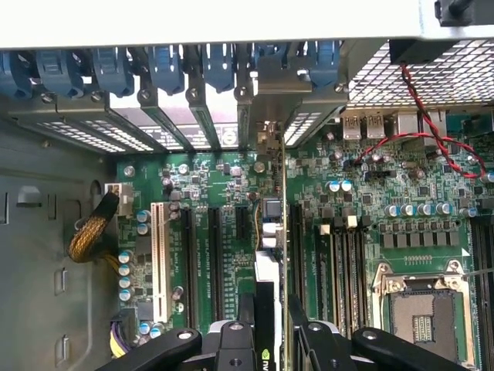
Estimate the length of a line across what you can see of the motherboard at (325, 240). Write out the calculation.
Physical size ≈ 28.5 cm
Endpoints: (118, 225), (484, 253)
Size in the image = √((484 - 118)² + (253 - 225)²) = 367 px
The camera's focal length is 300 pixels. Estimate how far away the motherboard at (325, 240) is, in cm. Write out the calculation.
Distance = focal length · physical size / size in the image = 300 · 28.5 / 367 = 23.3 cm
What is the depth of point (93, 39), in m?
0.09
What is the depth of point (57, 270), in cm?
16.9
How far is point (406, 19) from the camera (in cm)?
8.7
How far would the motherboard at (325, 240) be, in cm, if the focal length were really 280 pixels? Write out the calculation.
Distance = focal length · physical size / size in the image = 280 · 28.5 / 367 = 21.7 cm
